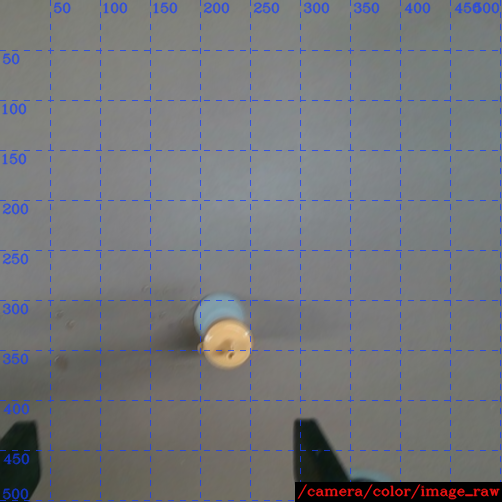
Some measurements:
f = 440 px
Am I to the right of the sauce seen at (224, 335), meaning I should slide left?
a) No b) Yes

a) No

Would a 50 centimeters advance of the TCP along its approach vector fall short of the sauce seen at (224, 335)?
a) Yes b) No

b) No

